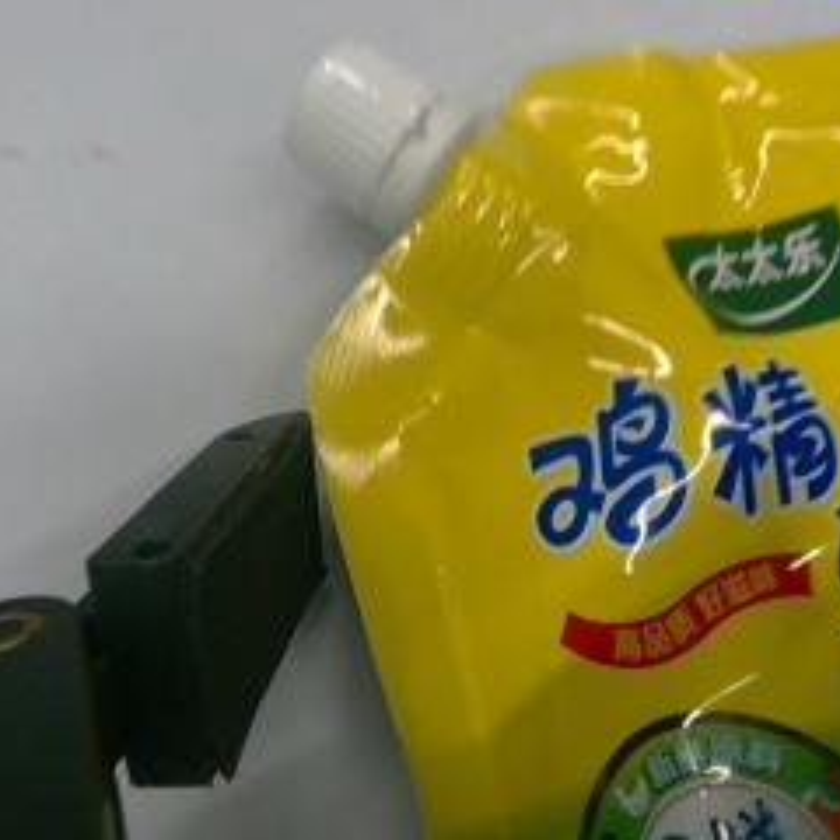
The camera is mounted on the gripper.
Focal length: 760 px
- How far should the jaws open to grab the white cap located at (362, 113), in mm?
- 23 millimetres, roughly.
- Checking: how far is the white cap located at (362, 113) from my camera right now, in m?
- Somewhere near 0.105 metres.
